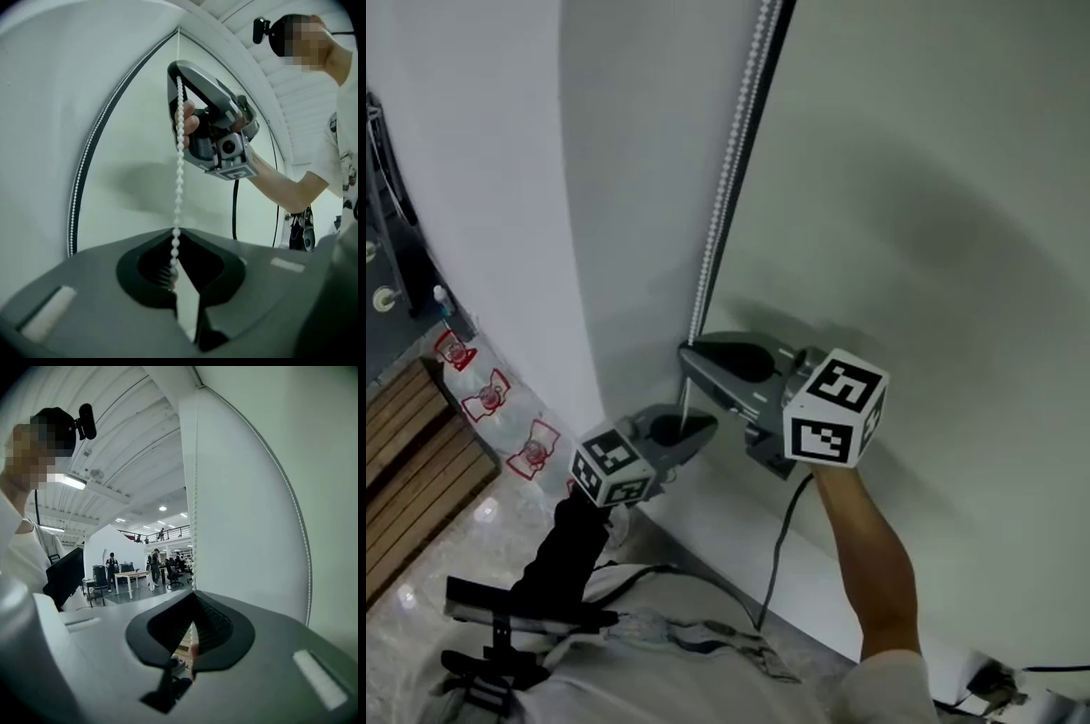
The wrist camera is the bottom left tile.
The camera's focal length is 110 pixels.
Operator: I'd like the distance from the camera to point 155,492.
Robot: 6.0 feet.
Operator: I'd like the distance from the camera to point 120,498.
Robot: 6.4 feet.
Operator: If I'm looking through this camera, how far away is point 117,511?
Robot: 7.6 feet.
Operator: what is distance between point 138,504 and point 107,484
Robot: 2.3 feet.
Operator: What's nearer the camera in this picture, point 160,479 or point 138,504?
Robot: Point 160,479.
Operator: Does point 154,455 lie beyond 2.8 feet of the camera?
Robot: Yes.
Operator: For this image, determine the depth of point 107,484.
Robot: 5.4 feet.
